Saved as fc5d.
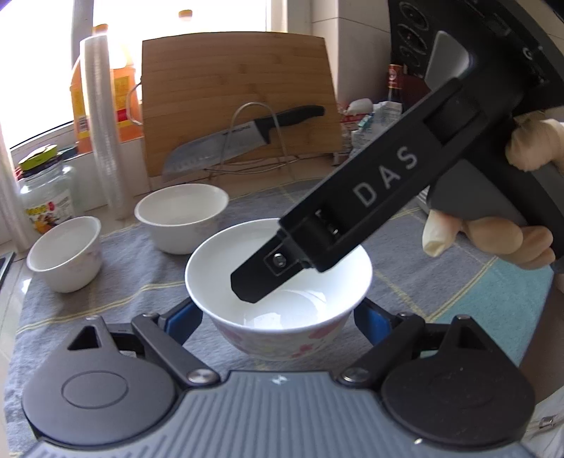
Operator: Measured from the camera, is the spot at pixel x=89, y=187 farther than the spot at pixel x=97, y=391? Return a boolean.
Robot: True
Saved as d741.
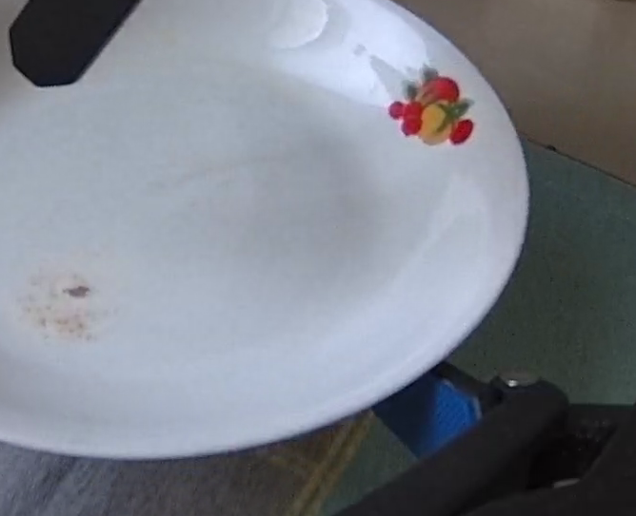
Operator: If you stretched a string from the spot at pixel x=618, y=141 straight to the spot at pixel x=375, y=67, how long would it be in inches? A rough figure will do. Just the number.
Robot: 7
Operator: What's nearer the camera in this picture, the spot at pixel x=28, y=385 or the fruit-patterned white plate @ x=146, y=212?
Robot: spot at pixel x=28, y=385
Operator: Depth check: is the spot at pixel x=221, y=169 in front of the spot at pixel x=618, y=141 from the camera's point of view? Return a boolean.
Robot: True
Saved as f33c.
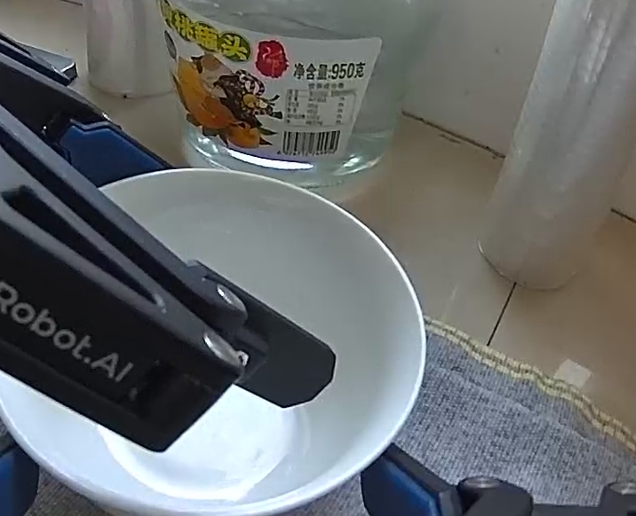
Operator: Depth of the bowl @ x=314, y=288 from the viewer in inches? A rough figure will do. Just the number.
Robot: 7
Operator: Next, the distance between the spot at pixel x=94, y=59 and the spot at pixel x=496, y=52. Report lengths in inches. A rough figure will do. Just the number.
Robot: 8
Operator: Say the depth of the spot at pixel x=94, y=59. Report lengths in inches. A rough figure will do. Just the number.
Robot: 12
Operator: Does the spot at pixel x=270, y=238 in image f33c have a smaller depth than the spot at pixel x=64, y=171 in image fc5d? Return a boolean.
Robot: True
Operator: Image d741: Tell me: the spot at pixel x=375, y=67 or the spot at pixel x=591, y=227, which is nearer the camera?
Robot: spot at pixel x=375, y=67
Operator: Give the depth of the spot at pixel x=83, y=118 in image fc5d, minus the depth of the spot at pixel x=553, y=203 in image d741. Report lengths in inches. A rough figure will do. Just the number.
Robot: 2
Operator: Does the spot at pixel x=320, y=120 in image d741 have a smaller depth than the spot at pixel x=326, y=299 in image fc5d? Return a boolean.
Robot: False
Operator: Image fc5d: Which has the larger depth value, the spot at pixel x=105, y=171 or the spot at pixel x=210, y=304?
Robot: spot at pixel x=105, y=171
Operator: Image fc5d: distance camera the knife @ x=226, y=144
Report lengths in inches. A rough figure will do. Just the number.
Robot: 15
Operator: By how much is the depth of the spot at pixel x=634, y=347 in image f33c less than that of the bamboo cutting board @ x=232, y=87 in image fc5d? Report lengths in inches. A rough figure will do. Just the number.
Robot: 6
